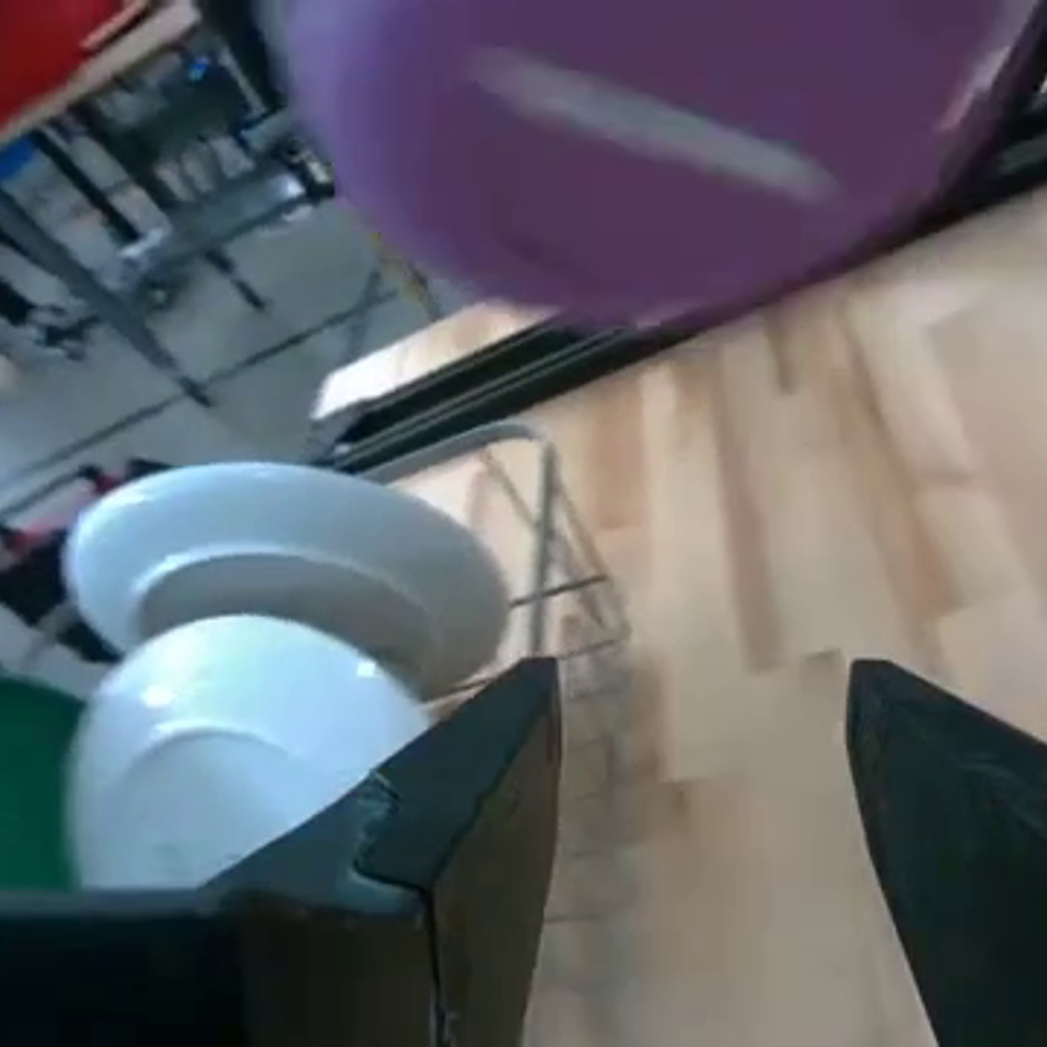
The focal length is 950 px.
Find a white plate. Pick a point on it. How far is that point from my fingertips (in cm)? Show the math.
Where the fingertips would meet: at (709, 698), depth ≈ 11.0 cm
White plate: at (295, 542), depth ≈ 38.5 cm
Ahead = object depth − fingertip depth = 38.5 − 11.0 = 27.5 cm
Right of the fingertips ≈ -14.4 cm
Down from the fingertips ≈ -1.5 cm
Total distance = √(ahead² + right² + down²) = √(27.5² + (-14.4)² + (-1.5)²) = 31.1 cm
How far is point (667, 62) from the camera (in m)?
0.228
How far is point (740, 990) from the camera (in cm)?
35.2
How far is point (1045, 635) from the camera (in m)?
0.384
